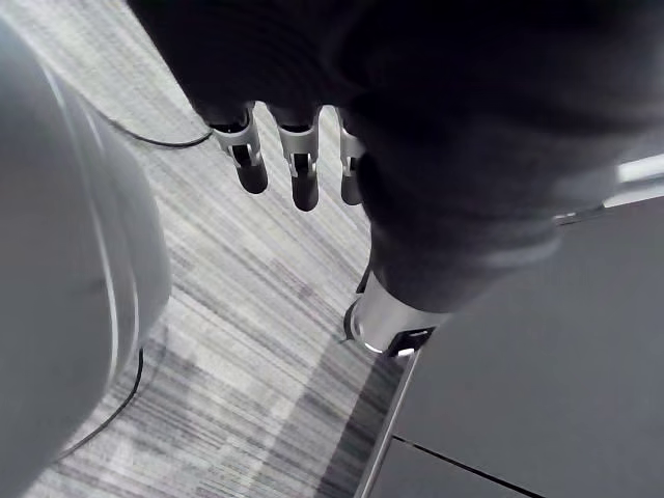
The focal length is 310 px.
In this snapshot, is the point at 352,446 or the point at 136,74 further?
the point at 352,446

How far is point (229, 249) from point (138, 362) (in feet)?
0.823

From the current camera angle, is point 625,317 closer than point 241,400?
Yes

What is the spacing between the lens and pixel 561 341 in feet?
1.217

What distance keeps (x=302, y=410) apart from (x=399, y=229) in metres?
0.698

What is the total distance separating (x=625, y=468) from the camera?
0.859 feet

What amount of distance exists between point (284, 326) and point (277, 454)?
256 millimetres

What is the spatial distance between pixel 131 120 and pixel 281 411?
2.067 feet

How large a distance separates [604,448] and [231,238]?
63.1 cm

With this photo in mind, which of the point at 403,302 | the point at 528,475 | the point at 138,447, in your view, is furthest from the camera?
the point at 138,447

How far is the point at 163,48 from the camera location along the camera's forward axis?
0.242 ft

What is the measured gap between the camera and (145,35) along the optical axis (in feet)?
1.931

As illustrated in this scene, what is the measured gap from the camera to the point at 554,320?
394 millimetres

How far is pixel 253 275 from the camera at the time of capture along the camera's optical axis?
65.8cm

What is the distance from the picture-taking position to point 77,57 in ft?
1.696

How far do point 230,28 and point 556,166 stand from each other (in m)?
0.066

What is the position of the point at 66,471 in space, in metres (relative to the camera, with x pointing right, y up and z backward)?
(-0.394, -0.302, -0.438)

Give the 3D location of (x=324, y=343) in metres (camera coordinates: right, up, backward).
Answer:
(-0.038, -0.197, -0.739)

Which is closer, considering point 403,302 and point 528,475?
point 403,302

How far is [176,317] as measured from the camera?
0.557 metres

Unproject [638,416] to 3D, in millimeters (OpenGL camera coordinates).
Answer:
(273, -142, -279)

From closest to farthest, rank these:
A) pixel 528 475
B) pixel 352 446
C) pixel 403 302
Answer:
pixel 403 302, pixel 528 475, pixel 352 446

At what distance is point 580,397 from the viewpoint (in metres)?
0.321
